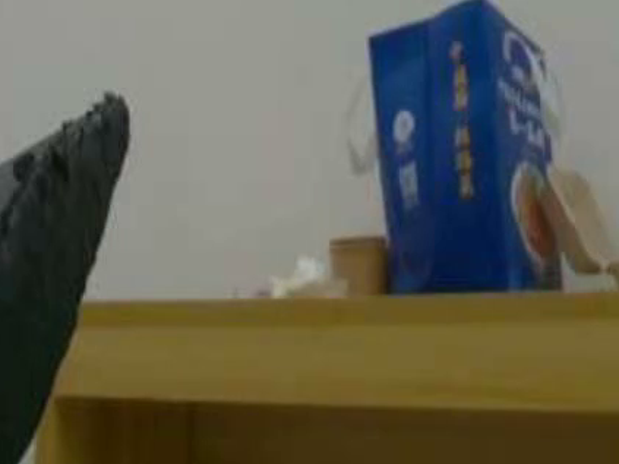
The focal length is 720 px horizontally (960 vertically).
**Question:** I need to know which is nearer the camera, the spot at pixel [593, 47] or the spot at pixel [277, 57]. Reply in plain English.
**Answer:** Should be the spot at pixel [593, 47].

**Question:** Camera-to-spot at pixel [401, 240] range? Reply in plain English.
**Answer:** Roughly 0.98 m.

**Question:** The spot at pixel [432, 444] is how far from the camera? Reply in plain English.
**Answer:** Somewhere near 1.23 m.

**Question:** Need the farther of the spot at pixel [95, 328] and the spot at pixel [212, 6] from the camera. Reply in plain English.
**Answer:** The spot at pixel [212, 6] is further away.

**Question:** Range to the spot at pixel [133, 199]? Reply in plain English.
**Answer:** It's 1.63 m away.

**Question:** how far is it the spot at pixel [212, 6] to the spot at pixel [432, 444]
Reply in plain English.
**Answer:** approx 0.88 m

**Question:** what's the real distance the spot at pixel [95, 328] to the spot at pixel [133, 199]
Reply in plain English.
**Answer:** Approximately 0.57 m.

